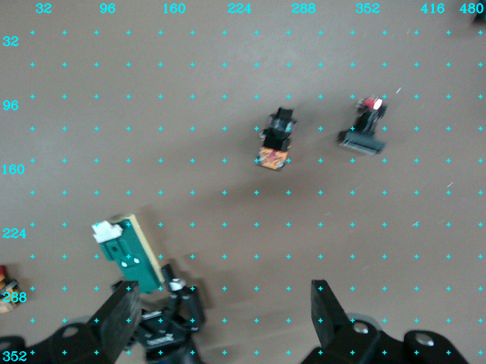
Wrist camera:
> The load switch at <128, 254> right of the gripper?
no
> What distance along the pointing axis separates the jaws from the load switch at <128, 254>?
25.0 cm
